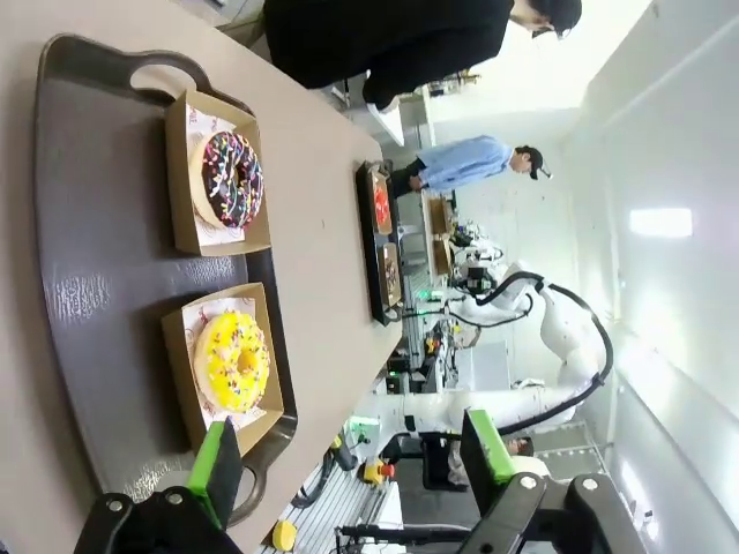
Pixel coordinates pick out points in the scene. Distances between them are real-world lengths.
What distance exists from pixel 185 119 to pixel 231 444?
27.4cm

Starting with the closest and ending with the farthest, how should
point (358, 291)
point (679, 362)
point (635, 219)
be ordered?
point (358, 291) < point (679, 362) < point (635, 219)

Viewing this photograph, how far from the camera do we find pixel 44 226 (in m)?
0.205

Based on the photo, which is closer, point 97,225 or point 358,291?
point 97,225

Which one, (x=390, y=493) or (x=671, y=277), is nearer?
(x=390, y=493)

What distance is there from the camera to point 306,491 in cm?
83.0

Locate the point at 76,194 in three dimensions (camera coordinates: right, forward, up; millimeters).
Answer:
(-199, 232, 60)

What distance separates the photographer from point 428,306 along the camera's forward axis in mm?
2800

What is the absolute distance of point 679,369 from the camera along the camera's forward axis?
2.369 metres

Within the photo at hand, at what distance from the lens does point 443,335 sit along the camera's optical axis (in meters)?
3.189

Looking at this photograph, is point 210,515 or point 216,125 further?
point 216,125

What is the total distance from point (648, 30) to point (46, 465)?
11.822 ft

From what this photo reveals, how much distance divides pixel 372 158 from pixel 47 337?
39.04 inches

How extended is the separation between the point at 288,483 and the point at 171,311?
0.938ft

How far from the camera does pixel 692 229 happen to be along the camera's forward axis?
7.121 ft

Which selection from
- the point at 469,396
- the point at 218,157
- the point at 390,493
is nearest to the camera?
the point at 218,157

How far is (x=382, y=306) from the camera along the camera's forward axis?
931 millimetres

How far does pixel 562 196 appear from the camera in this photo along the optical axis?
445.3 centimetres

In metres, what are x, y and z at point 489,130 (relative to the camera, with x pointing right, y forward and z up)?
(1.362, 4.394, 1.722)

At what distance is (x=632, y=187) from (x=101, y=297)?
385.2cm

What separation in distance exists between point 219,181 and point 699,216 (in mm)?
2862

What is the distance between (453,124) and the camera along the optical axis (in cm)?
433.4

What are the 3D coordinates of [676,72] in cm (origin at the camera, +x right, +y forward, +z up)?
(205.2, 198.1, 140.9)
